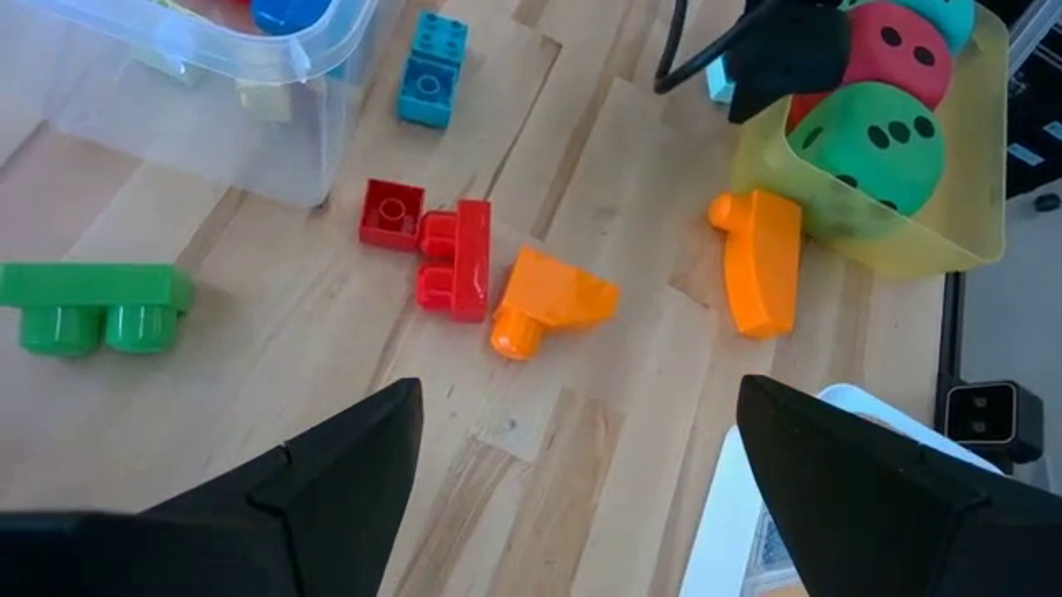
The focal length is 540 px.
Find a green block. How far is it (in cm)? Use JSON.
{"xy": [78, 299], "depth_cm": 23.7}
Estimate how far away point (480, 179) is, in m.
0.34
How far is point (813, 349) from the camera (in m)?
0.38
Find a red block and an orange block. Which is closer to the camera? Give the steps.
Red block: at (455, 231), depth ≈ 30.4 cm
Orange block: at (757, 216), depth ≈ 36.0 cm
Comparison: 30.4 < 36.0
Closer to the camera: red block
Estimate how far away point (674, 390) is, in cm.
33.9
